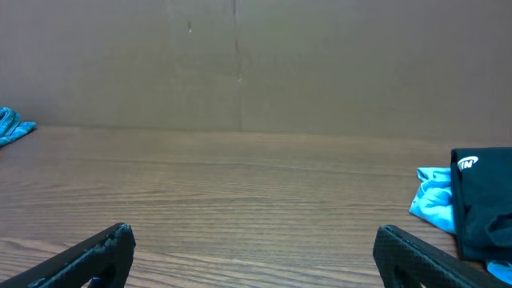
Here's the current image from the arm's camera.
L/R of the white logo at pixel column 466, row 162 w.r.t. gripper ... right
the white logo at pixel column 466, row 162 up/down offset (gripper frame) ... down 9.9 cm
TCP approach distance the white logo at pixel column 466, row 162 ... 23.9 cm
